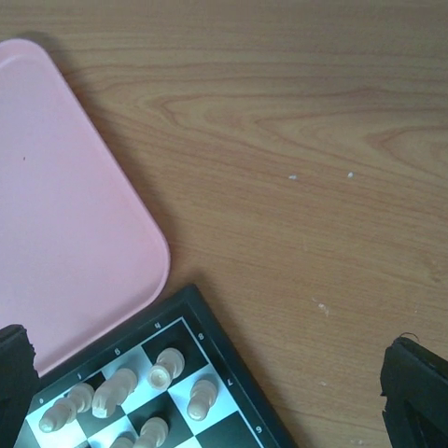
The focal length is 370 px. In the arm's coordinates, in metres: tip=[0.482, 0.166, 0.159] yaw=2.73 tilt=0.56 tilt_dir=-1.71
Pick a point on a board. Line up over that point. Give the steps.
Board: pixel (242, 419)
Going straight down, the gripper lands at: (249, 295)
Offset right in the image: about -0.004 m
Offset up in the image: about -0.071 m
Image right, in the arm's axes = (cos(yaw), sin(yaw)) = (cos(2.73), sin(2.73)) = (-0.916, 0.400)
Image up, in the arm's axes = (-sin(yaw), cos(yaw)) = (-0.400, -0.916)
Move = offset right * image right + offset up * image up = -0.004 * (-0.916, 0.400) + (-0.071) * (-0.400, -0.916) = (0.032, 0.063) m
New position = tip + move = (0.482, 0.166) + (0.032, 0.063) = (0.514, 0.229) m
Distance to move = sqrt(0.032^2 + 0.063^2) = 0.071 m
Already lined up (within 0.02 m)? 0.071 >= 0.02, so no
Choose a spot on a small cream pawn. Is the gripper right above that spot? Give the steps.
Small cream pawn: pixel (170, 364)
Going straight down, the gripper lands at: (249, 295)
Offset right in the image: about -0.043 m
Offset up in the image: about -0.036 m
Image right, in the arm's axes = (cos(yaw), sin(yaw)) = (cos(2.73), sin(2.73)) = (-0.916, 0.400)
Image up, in the arm's axes = (-sin(yaw), cos(yaw)) = (-0.400, -0.916)
Move = offset right * image right + offset up * image up = -0.043 * (-0.916, 0.400) + (-0.036) * (-0.400, -0.916) = (0.054, 0.016) m
New position = tip + move = (0.482, 0.166) + (0.054, 0.016) = (0.536, 0.182) m
Distance to move = sqrt(0.054^2 + 0.016^2) = 0.056 m
Lined up (within 0.02 m)? 0.056 >= 0.02, so no
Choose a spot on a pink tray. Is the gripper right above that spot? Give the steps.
Pink tray: pixel (33, 233)
Going straight down, the gripper lands at: (249, 295)
Offset right in the image: about -0.155 m
Offset up in the image: about 0.040 m
Image right, in the arm's axes = (cos(yaw), sin(yaw)) = (cos(2.73), sin(2.73)) = (-0.916, 0.400)
Image up, in the arm's axes = (-sin(yaw), cos(yaw)) = (-0.400, -0.916)
Move = offset right * image right + offset up * image up = -0.155 * (-0.916, 0.400) + 0.040 * (-0.400, -0.916) = (0.126, -0.099) m
New position = tip + move = (0.482, 0.166) + (0.126, -0.099) = (0.608, 0.067) m
Distance to move = sqrt(0.126^2 + (-0.099)^2) = 0.160 m
Lined up (within 0.02 m)? 0.160 >= 0.02, so no
